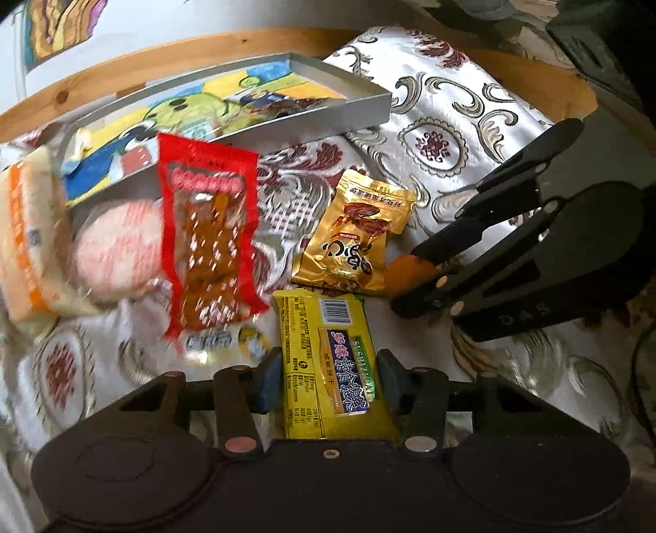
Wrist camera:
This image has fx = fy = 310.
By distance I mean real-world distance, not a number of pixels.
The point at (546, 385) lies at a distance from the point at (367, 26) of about six hundred seventy-nine millimetres.
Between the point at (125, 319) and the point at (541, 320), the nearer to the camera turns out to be the point at (541, 320).
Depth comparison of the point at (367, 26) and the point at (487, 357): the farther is the point at (367, 26).
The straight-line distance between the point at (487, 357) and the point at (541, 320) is seventy-seven millimetres.
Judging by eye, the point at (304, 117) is two hundred thirty-six millimetres from the camera.
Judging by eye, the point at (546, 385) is one hundred thirty-four millimetres from the camera.
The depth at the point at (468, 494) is forty-two millimetres.
